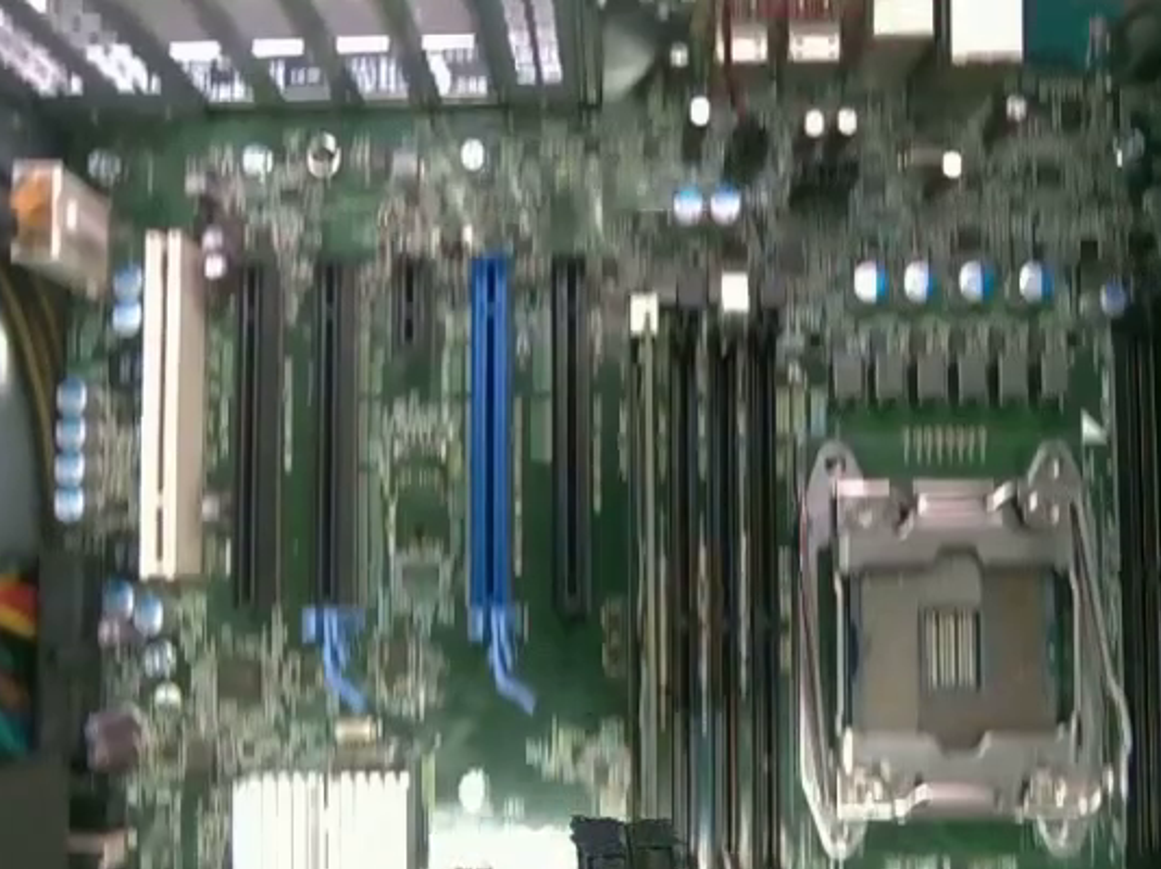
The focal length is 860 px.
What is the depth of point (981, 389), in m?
0.213
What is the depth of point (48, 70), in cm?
20.8
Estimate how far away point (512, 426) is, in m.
0.222
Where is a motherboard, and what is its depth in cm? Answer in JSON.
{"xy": [755, 457], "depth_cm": 21.9}
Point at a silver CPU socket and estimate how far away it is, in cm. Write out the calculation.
Position in the image: (959, 678)
Opposite edges: (964, 481), (964, 817)
Apparent span = 817 - 481 = 336 px
Real span ≈ 8.4 cm
Distance from the camera = focal length × real span / apparent span = 860 × 8.4 / 336 = 21.5 cm
